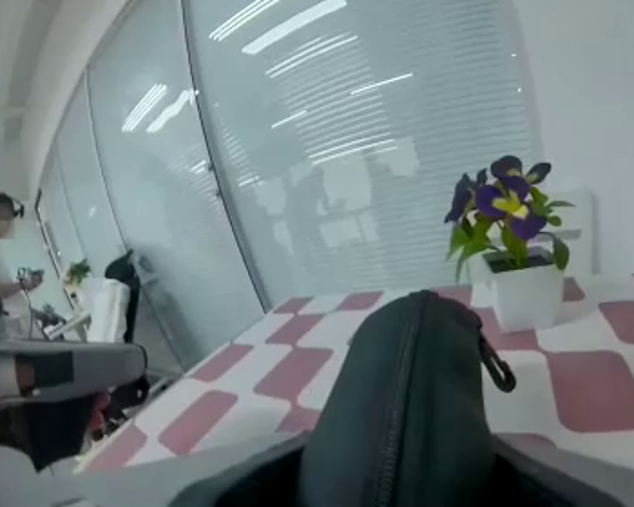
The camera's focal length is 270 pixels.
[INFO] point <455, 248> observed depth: 0.227 m
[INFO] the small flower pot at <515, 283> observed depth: 0.182 m
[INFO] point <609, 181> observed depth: 0.428 m
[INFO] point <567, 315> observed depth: 0.186 m
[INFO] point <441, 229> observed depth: 0.727 m
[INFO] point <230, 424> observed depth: 0.221 m
